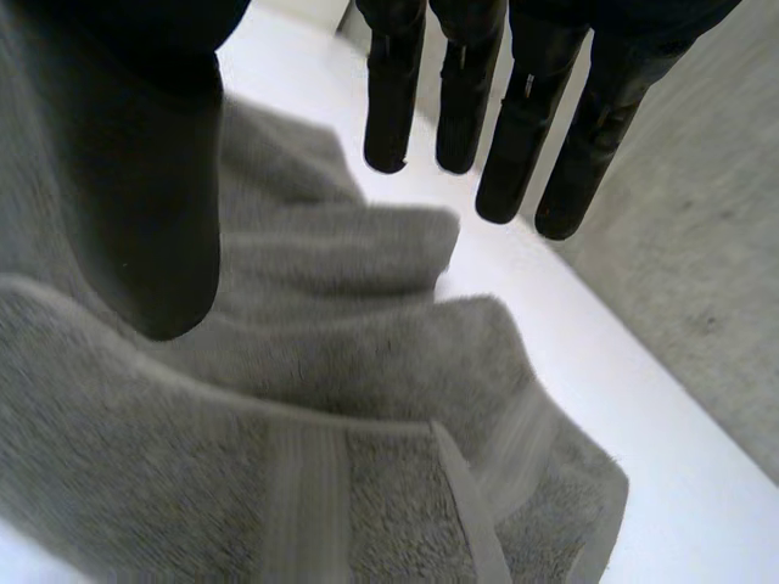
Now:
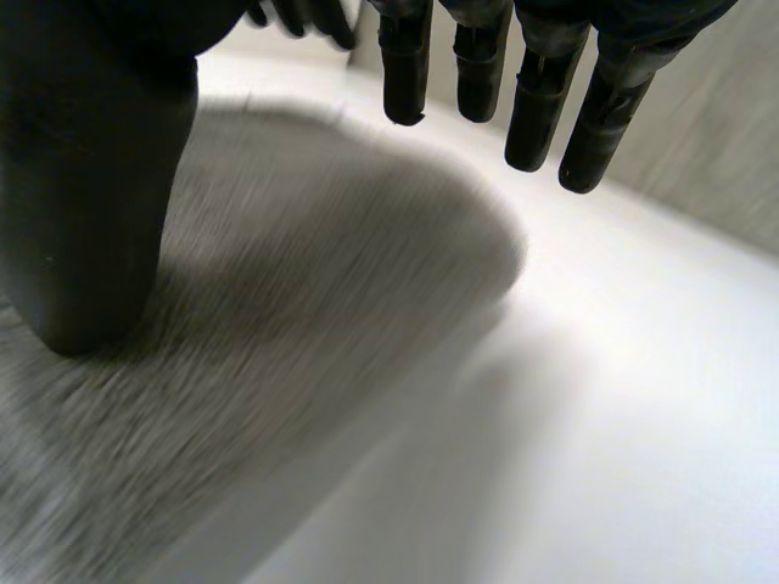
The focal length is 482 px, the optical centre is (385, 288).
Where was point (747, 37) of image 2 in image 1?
[738, 35]
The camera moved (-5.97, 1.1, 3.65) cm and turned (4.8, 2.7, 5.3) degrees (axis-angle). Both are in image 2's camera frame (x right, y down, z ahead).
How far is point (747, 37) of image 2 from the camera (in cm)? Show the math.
Match in image 1: (738, 35)
Lens distortion: small
Without the rotation = (738, 35) rotated by (-4.8, -2.7, -5.3) degrees = (670, 63)
Shift in x = 670 − 747 = -77 px
Pixels from centre = 670 − 385 = 285 px
Depth = (focal length × move right − pixels from centre × move ahead) / shift = (482 × (-5.97) − 285 × 3.65) / (-77) = (-2877.54 − 1040.25) / (-77) = -3917.79 / (-77) = 50.9 cm
